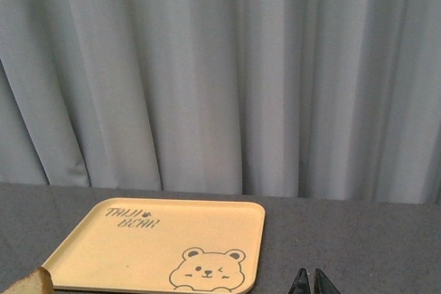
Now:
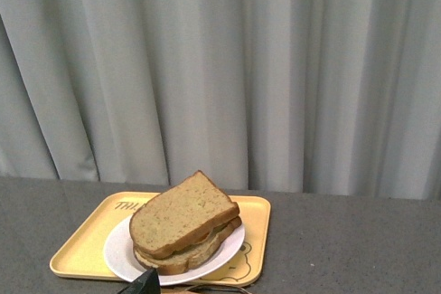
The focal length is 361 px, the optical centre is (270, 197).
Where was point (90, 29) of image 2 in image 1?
[78, 31]
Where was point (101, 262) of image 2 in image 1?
[90, 272]
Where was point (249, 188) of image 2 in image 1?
[244, 193]
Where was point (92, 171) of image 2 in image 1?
[83, 176]
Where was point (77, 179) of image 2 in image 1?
[67, 185]
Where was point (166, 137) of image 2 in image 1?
[158, 142]
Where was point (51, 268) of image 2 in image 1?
hidden
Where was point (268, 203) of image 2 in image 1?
[263, 208]
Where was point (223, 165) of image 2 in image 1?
[217, 170]
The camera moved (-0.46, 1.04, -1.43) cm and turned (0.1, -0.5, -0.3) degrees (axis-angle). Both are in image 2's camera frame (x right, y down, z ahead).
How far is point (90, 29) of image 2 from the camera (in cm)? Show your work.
Same point in image 1: (78, 31)
Lens distortion: small
With the camera's turn undone = (78, 31) rotated by (-0.1, 0.5, 0.3) degrees = (83, 32)
Parallax in x = 83 - 90 = -7 px, too small to triangulate
Estimated depth ≈ 56.9 cm
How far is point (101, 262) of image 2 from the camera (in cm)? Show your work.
Same point in image 1: (90, 272)
Lens distortion: small
With the camera's turn undone = (90, 272) rotated by (-0.1, 0.5, 0.3) degrees = (93, 271)
Parallax in y = 271 - 262 = 9 px, too small to triangulate
Estimated depth ≈ 53.6 cm
